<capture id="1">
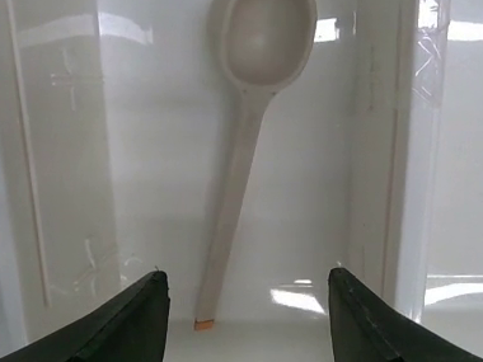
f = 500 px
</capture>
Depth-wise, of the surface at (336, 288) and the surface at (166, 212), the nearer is the surface at (336, 288).
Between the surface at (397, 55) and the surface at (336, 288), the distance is 8.1cm.
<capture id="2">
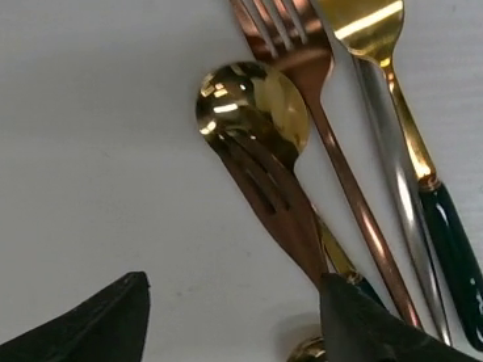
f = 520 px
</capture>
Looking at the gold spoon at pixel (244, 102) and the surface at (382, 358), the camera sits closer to the surface at (382, 358).
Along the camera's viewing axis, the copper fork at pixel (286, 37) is 18.8cm out.
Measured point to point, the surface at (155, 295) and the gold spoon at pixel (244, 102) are 10.6cm apart.
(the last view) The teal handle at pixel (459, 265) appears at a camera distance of 19.7cm.
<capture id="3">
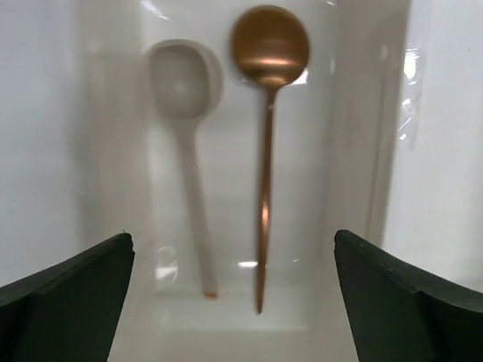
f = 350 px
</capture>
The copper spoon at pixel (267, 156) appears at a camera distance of 23.7cm.
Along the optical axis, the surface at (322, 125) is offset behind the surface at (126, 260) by 9.5cm.
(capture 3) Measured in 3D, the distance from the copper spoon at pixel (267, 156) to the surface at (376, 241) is 10.0cm.
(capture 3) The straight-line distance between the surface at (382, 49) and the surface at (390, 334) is 11.9cm.
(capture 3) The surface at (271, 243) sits 25.2cm from the camera.
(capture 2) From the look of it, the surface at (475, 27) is 17.9cm from the camera.
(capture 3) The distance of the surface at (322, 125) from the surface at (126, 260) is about 15.4cm.
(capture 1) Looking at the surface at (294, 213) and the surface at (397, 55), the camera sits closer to the surface at (397, 55).
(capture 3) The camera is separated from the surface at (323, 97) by 23.0cm.
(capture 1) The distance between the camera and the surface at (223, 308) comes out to 26.7cm.
